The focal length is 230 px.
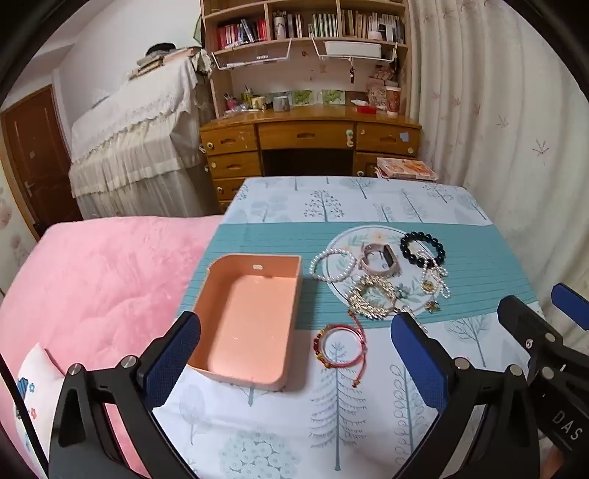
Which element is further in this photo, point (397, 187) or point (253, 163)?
point (253, 163)

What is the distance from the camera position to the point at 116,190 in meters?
1.238

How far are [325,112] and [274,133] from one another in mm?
304

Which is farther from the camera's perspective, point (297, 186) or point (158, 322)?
point (297, 186)

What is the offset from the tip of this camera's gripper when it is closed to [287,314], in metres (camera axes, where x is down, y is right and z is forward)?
(0.053, -0.007, 0.170)

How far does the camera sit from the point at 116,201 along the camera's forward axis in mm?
1297

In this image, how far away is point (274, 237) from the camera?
42.3cm

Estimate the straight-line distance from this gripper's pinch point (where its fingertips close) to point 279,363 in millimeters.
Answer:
157

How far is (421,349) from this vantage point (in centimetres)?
7.5

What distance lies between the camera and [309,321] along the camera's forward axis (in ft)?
0.961

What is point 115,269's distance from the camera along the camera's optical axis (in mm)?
574

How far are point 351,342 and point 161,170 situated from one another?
1.368 metres

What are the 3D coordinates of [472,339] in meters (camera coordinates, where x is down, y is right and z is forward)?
(0.129, 0.259, 0.230)

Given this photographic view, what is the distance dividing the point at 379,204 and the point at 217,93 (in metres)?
1.297

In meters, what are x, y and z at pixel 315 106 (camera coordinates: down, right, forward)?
(-0.941, 0.148, 1.263)

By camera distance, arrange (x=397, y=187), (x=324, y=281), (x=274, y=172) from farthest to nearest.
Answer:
(x=274, y=172) → (x=397, y=187) → (x=324, y=281)

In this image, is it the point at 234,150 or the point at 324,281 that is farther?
the point at 234,150

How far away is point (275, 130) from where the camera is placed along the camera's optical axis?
1.036 metres

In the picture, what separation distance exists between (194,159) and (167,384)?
1.385m

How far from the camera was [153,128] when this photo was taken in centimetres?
102.0

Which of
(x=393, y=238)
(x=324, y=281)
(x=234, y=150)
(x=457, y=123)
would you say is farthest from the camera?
(x=234, y=150)

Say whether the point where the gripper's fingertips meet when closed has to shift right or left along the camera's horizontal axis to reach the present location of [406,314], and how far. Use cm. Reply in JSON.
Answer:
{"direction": "right", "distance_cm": 5.7}

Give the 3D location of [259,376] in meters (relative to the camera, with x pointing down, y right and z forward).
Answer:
(0.151, -0.040, 0.239)

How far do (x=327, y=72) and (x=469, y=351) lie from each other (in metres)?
1.640

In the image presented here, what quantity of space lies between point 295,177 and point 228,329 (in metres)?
0.446

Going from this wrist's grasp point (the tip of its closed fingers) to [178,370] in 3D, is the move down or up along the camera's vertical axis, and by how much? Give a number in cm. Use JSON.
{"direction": "down", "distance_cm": 1.8}

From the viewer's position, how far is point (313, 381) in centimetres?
23.3
